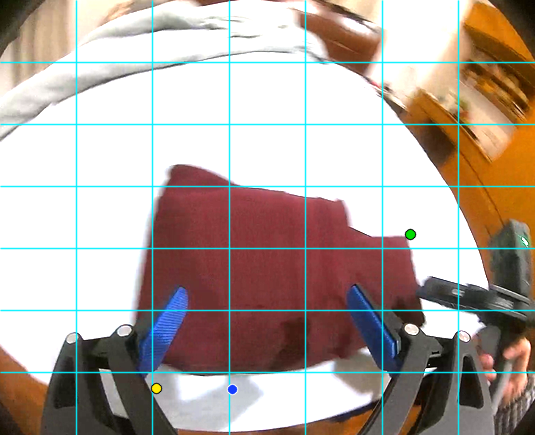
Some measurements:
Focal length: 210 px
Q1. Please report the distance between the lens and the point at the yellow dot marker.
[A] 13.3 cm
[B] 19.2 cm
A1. A

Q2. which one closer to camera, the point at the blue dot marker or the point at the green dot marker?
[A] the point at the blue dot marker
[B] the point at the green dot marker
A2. A

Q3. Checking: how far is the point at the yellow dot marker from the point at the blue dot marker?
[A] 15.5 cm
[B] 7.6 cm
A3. B

